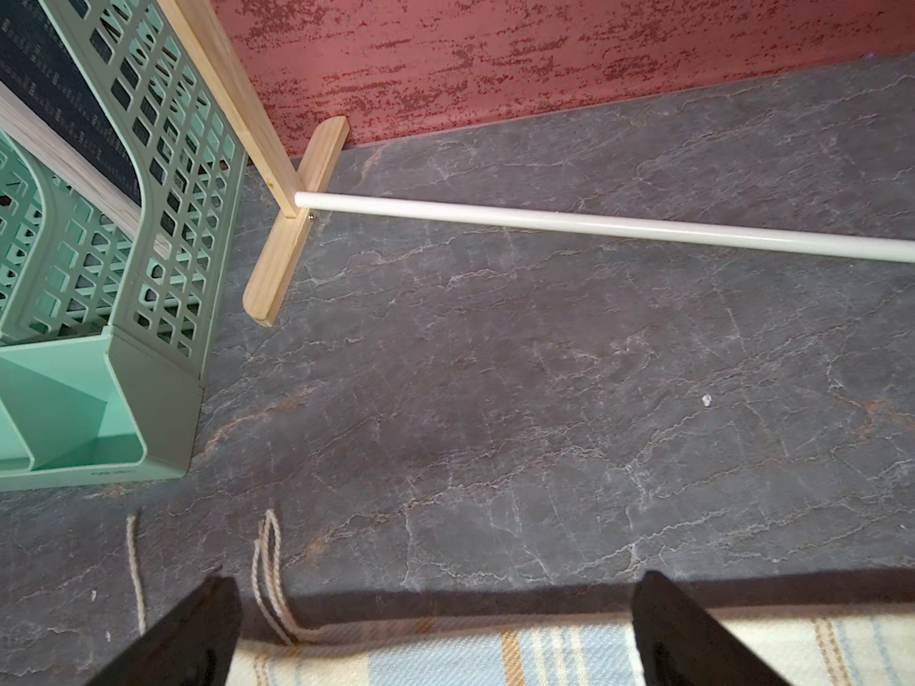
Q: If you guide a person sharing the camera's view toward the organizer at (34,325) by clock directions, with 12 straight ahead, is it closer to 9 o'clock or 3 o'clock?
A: 9 o'clock
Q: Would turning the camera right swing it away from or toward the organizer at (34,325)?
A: Away from
